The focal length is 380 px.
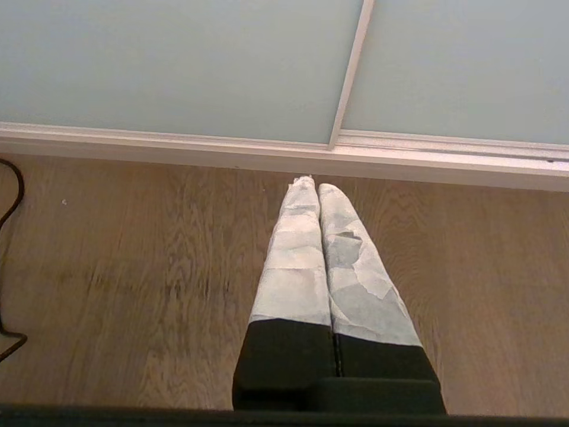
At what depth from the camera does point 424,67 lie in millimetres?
582

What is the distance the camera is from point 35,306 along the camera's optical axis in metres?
0.688

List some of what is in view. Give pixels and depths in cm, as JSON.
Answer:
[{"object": "door", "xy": [136, 60], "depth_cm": 60.1}]

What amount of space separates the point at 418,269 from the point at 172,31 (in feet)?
2.024

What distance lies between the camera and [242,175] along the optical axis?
32.72 inches

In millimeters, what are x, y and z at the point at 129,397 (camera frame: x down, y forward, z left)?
(308, 634, 261)

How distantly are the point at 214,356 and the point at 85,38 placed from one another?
0.553 metres

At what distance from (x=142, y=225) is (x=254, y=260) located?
23.9cm

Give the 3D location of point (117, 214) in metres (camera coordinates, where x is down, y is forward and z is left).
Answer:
(0.002, 0.775, 0.342)

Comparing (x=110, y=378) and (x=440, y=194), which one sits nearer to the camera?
(x=110, y=378)

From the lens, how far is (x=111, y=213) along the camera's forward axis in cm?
77.6

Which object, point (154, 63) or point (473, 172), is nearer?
point (154, 63)

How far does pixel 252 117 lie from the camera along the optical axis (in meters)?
0.712

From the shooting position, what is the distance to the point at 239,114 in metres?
0.704

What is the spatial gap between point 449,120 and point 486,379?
18.72 inches

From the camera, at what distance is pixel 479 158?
787 millimetres

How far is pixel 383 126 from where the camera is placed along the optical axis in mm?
711

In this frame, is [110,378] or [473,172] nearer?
[110,378]
